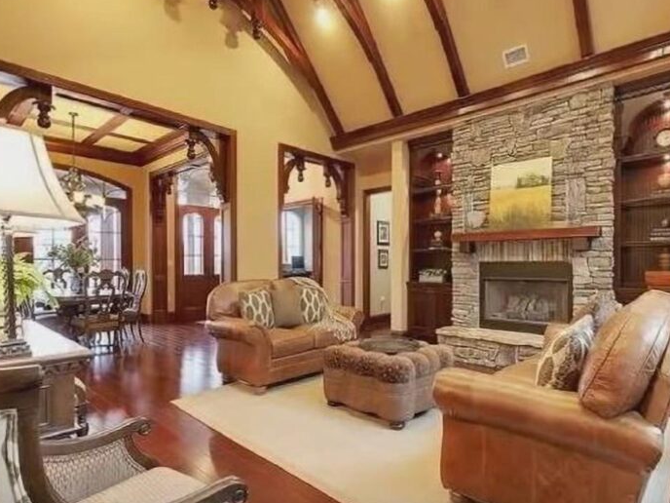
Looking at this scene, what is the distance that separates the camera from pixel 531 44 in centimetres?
486

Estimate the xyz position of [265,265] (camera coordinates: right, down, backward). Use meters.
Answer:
(-0.98, 0.20, -6.34)

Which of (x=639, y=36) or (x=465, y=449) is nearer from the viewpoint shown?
(x=465, y=449)

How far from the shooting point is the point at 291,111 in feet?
22.1

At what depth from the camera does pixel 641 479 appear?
1.62m

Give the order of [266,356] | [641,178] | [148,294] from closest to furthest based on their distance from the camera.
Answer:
[266,356] < [641,178] < [148,294]

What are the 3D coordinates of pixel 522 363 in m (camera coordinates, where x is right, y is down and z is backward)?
(1.34, 0.80, -3.15)

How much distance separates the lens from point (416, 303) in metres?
6.67

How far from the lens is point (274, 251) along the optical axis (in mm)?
6410

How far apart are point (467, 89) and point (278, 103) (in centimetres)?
270

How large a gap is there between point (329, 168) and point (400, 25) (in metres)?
2.70

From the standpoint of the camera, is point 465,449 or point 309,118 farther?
point 309,118

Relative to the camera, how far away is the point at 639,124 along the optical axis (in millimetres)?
4703

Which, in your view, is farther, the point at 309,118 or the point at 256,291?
the point at 309,118

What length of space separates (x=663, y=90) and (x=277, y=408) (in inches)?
193

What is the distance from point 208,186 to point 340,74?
4112 millimetres

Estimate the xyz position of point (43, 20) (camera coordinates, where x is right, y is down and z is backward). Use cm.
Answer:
(-277, -220, -427)

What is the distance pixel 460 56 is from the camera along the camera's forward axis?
5413 millimetres

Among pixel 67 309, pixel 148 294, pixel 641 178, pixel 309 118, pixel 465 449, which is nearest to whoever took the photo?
pixel 465 449

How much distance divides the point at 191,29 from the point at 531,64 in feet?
13.4

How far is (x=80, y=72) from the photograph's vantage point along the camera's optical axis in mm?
4539

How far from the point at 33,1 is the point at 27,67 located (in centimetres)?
63

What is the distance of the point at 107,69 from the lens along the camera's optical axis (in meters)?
4.74
